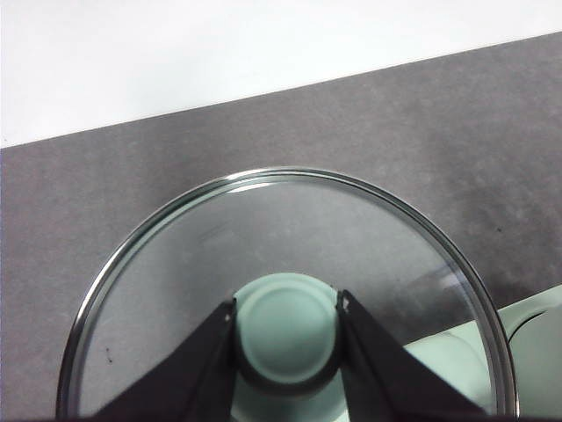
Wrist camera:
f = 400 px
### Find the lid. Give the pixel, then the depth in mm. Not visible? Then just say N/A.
[290, 290], 108 mm

